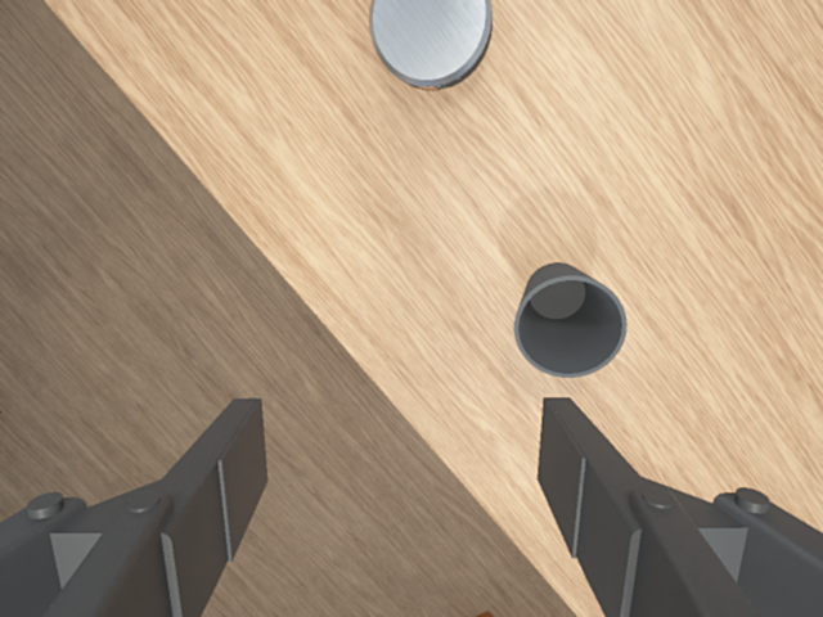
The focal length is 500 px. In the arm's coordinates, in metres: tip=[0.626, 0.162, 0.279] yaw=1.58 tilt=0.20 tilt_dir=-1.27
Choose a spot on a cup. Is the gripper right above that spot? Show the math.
Cup: pixel (569, 321)
Going straight down, the gripper lands at: (474, 235)
Gap right in the image ≈ 0.080 m
Gap up in the image ≈ -0.066 m
Image right, in the arm's axes = (cos(yaw), sin(yaw)) = (cos(1.58), sin(1.58)) = (-0.009, 1.000)
Image up, in the arm's axes = (-sin(yaw), cos(yaw)) = (-1.000, -0.009)
Move = gap right × image right + gap up × image up = 0.080 × (-0.009, 1.000) + (-0.066) × (-1.000, -0.009) = (0.065, 0.081) m
Target = tip + move = (0.626, 0.162) + (0.065, 0.081) = (0.691, 0.243) m
Distance to move = √(0.065² + 0.081²) = 0.104 m
Lined up (within 0.02 m)? 0.104 ≥ 0.02, so no
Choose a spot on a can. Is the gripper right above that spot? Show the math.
Can: pixel (431, 39)
Going straight down, the gripper lands at: (474, 235)
Gap right in the image ≈ -0.033 m
Gap up in the image ≈ 0.139 m
Image right, in the arm's axes = (cos(yaw), sin(yaw)) = (cos(1.58), sin(1.58)) = (-0.009, 1.000)
Image up, in the arm's axes = (-sin(yaw), cos(yaw)) = (-1.000, -0.009)
Move = gap right × image right + gap up × image up = -0.033 × (-0.009, 1.000) + 0.139 × (-1.000, -0.009) = (-0.139, -0.034) m
Target = tip + move = (0.626, 0.162) + (-0.139, -0.034) = (0.487, 0.128) m
Distance to move = √((-0.139)² + (-0.034)²) = 0.143 m
Lined up (within 0.02 m)? 0.143 ≥ 0.02, so no
